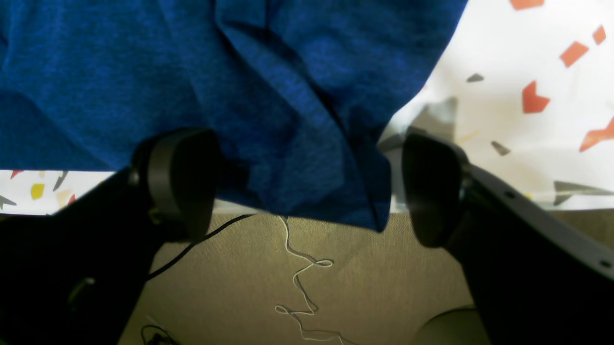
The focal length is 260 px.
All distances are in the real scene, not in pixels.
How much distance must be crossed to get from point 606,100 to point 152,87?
168mm

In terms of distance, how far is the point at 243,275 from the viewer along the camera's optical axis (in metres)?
1.113

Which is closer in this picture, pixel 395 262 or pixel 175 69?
pixel 175 69

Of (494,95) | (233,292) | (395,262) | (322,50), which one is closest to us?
(322,50)

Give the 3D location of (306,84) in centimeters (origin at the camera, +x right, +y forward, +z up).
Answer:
(0.0, 8.5, 2.8)

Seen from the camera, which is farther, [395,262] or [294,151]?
[395,262]

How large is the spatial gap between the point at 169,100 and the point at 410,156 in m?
0.090

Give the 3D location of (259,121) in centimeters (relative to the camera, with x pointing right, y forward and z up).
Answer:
(-1.7, 9.3, 1.8)

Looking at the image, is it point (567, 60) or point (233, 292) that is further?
point (233, 292)

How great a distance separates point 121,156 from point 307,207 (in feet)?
0.257

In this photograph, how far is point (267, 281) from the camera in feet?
3.627

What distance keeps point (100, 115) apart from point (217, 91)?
52 millimetres

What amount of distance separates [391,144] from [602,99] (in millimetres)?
80

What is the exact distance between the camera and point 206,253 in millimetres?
1097

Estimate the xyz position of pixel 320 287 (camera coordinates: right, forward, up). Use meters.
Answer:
(0.053, 1.079, -0.471)

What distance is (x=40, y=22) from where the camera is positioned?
9.8 centimetres

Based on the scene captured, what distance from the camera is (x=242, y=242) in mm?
1038

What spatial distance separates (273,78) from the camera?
3.36 inches

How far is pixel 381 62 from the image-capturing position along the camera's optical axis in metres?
0.080

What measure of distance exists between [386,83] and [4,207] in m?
0.240

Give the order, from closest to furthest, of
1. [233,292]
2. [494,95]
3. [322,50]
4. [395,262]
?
[322,50] < [494,95] < [395,262] < [233,292]

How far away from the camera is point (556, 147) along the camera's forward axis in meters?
0.104

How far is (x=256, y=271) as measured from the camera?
1092 millimetres
